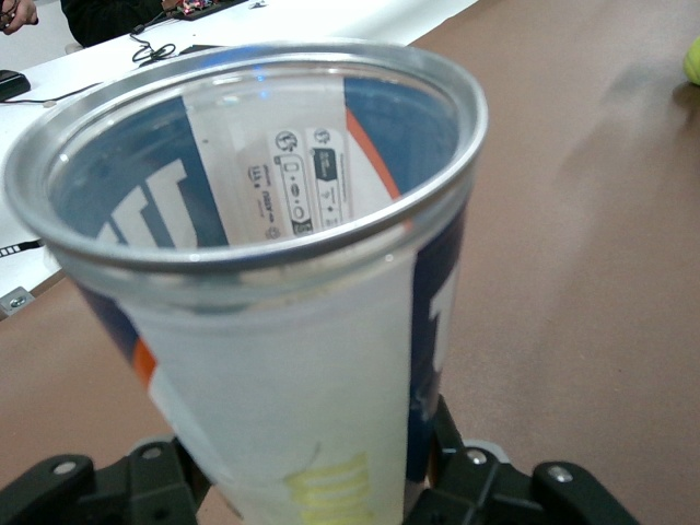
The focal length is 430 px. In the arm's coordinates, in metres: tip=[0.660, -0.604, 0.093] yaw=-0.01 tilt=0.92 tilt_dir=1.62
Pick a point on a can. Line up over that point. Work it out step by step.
Can: at (252, 235)
Spot straight below the gripper: (348, 507)
Gap right in the image ~ -0.020 m
Gap up in the image ~ 0.041 m
Image right, in the arm's axes = (cos(yaw), sin(yaw)) = (cos(-0.01), sin(-0.01)) = (1.000, -0.010)
Image up, in the arm's axes = (-sin(yaw), cos(yaw)) = (0.010, 1.000)
Move = gap right * image right + gap up * image up = -0.020 * (1.000, -0.010) + 0.041 * (0.010, 1.000) = (-0.020, 0.041) m
Target = tip + move = (0.660, -0.604) + (-0.020, 0.041) = (0.640, -0.563) m
Length of the move = sqrt((-0.020)**2 + 0.041**2) = 0.046 m
Already lined up (within 0.02 m)? 0.046 >= 0.02, so no
